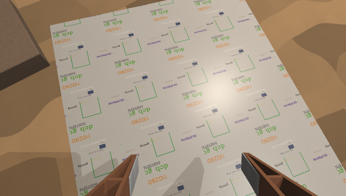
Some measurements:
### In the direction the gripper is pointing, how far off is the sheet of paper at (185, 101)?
Looks like 6.8 centimeters.

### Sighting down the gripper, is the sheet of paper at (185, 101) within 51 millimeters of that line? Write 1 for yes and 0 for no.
1

